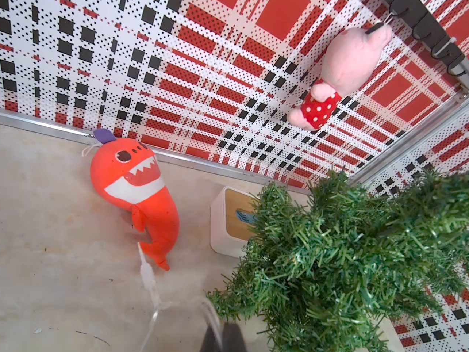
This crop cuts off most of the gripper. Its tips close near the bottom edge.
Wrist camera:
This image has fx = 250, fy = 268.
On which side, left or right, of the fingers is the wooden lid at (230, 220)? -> Right.
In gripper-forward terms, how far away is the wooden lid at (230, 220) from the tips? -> 35.5 centimeters.
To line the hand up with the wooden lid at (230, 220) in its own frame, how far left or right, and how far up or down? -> 2.0 centimeters right, then 17.0 centimeters down.
